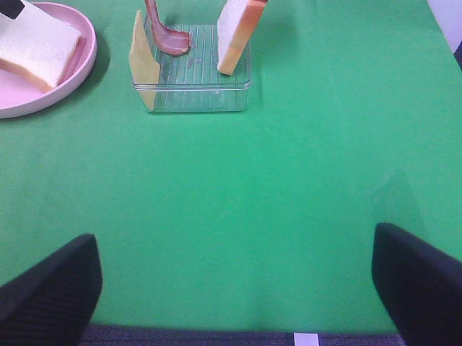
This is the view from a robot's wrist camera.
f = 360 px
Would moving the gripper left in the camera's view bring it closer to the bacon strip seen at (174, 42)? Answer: yes
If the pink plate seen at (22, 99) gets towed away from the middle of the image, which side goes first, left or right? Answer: left
